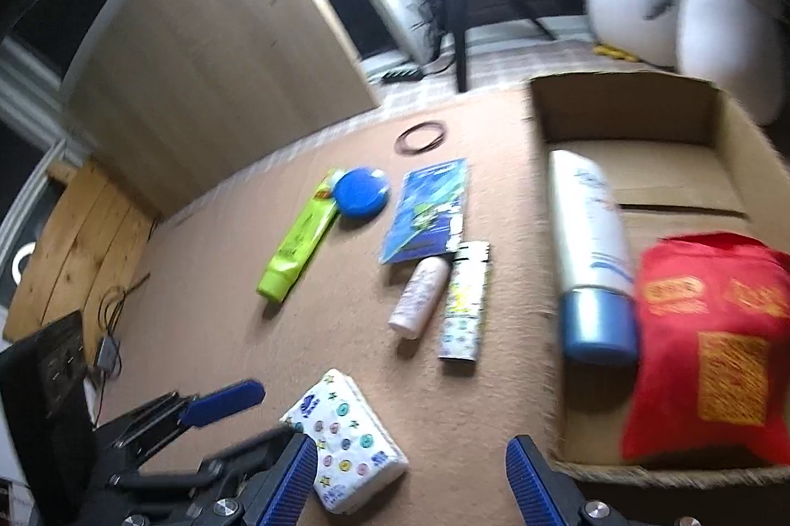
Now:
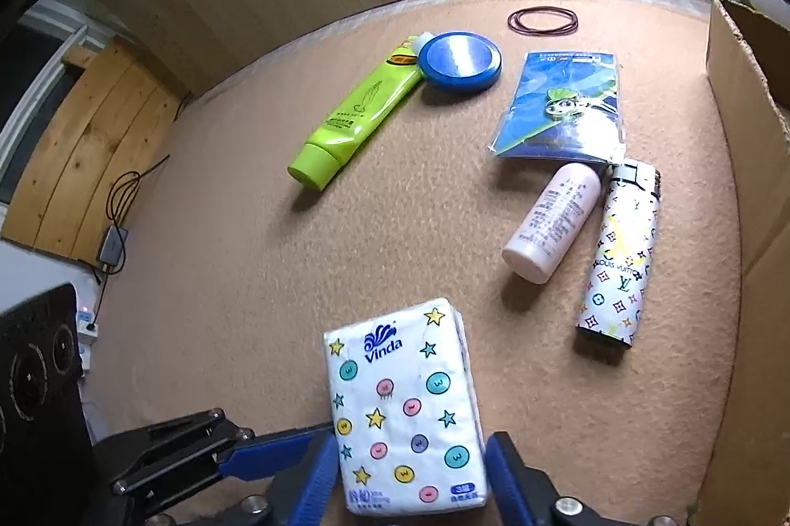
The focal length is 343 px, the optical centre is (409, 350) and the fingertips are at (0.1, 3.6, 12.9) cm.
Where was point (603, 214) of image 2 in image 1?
[450, 284]
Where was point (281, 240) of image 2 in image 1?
[257, 340]
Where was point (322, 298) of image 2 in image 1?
[290, 375]
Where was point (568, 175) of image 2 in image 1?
[423, 267]
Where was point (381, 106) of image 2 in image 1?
[314, 235]
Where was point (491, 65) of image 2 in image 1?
[381, 192]
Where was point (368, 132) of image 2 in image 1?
[307, 257]
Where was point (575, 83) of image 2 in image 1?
[433, 195]
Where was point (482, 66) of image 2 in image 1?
[375, 195]
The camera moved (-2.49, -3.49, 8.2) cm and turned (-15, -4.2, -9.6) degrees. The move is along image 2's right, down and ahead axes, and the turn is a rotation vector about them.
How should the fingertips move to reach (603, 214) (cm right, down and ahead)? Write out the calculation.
Same point in image 1: (450, 284)
Lens distortion: too large to triangulate
Depth by eye ≈ 11.3 cm
Right of the camera ≈ 7.7 cm
Down from the camera ≈ -5.4 cm
Offset = (right, down, depth) - fingertips = (7.7, -5.4, 11.3) - (0.1, 3.6, 12.9) = (7.6, -9.0, -1.6) cm
Would the fingertips close on that exact spot? no
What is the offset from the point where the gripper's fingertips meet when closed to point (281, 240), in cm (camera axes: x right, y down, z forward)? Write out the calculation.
Same point in image 1: (257, 340)
Lens distortion: too large to triangulate
Depth by eye ≈ 19.9 cm
Right of the camera ≈ -8.2 cm
Down from the camera ≈ -7.0 cm
Offset = (right, down, depth) - fingertips = (-8.2, -7.0, 19.9) - (0.1, 3.6, 12.9) = (-8.3, -10.6, 7.0) cm
Would the fingertips close on that exact spot? no
